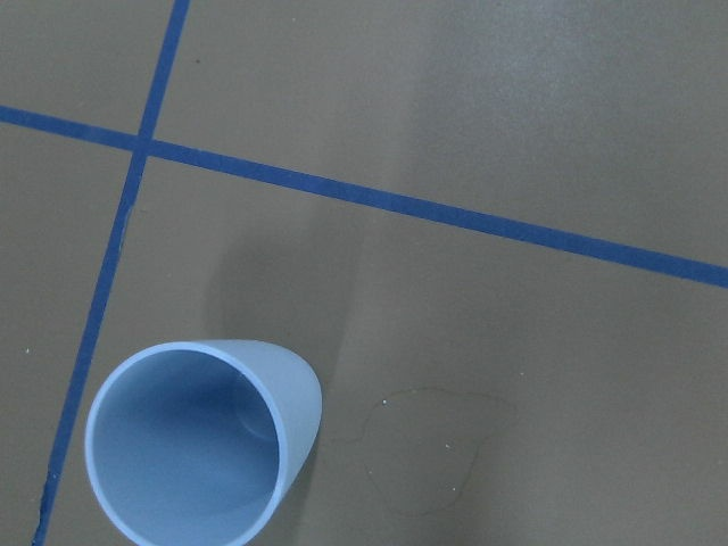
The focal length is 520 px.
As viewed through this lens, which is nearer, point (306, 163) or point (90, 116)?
point (306, 163)

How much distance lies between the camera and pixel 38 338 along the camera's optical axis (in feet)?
1.050

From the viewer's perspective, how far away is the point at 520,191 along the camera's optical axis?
11.09 inches

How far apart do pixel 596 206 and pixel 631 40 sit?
0.296ft

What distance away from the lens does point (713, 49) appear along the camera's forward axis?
10.64 inches

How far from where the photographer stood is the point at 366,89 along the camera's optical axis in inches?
11.69

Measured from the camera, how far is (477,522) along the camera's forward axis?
27.7cm

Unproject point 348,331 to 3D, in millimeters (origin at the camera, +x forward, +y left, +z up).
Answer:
(292, 9, -34)

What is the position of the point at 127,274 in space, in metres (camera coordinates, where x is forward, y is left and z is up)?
(0.313, 0.141, -0.002)

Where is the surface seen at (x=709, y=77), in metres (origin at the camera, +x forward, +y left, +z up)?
(0.270, -0.178, 0.100)

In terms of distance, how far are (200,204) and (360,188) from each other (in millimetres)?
95

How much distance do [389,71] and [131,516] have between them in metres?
0.250

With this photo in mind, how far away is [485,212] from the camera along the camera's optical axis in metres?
0.284

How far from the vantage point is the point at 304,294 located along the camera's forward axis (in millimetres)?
297

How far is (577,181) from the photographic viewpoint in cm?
27.7

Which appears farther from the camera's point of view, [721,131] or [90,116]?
[90,116]

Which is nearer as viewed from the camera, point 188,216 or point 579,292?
point 579,292

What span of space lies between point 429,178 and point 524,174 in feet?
0.167

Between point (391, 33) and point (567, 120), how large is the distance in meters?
0.108

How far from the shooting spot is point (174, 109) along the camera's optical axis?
314 millimetres

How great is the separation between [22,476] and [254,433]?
153 mm
